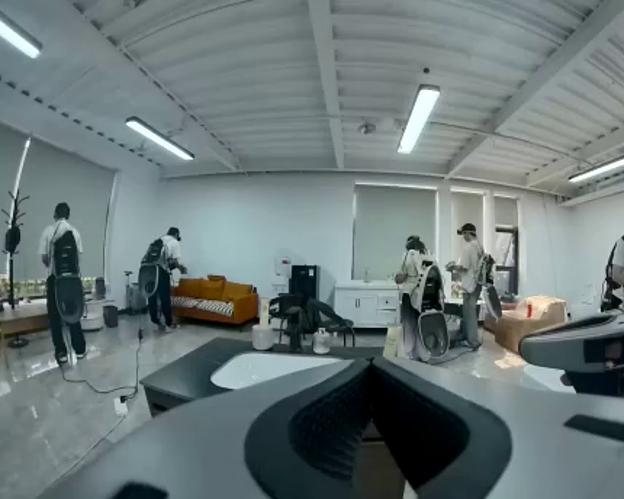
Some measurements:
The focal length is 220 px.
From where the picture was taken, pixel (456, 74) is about 140.2 cm away.
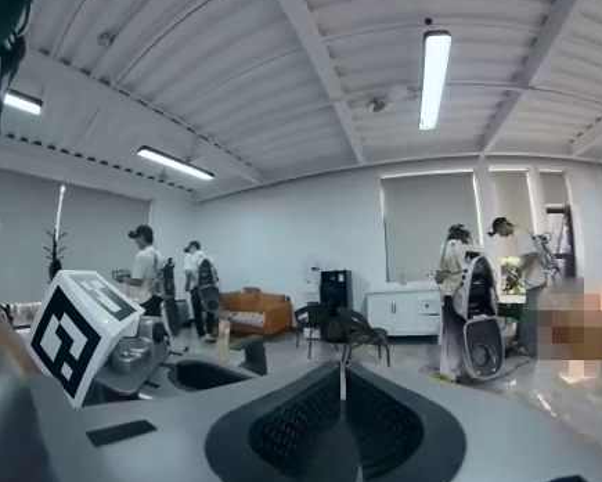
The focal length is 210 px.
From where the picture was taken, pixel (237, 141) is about 283.4 cm away.
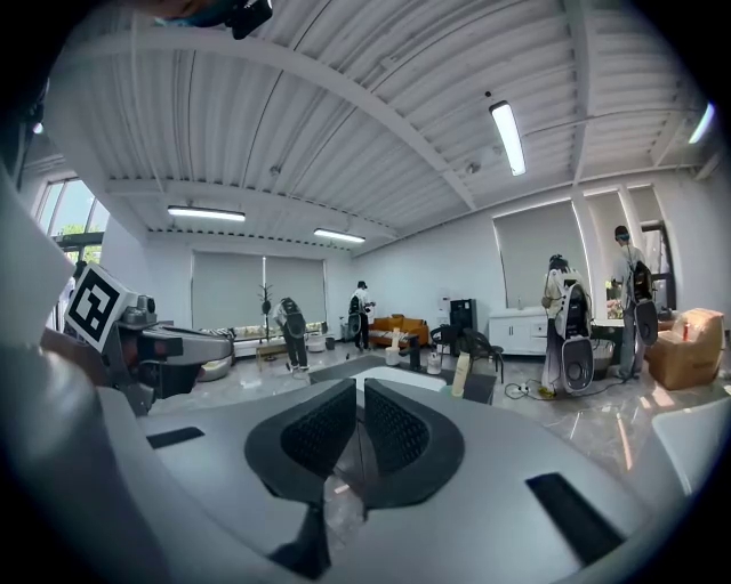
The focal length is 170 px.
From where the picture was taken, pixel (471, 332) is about 202.2 cm away.
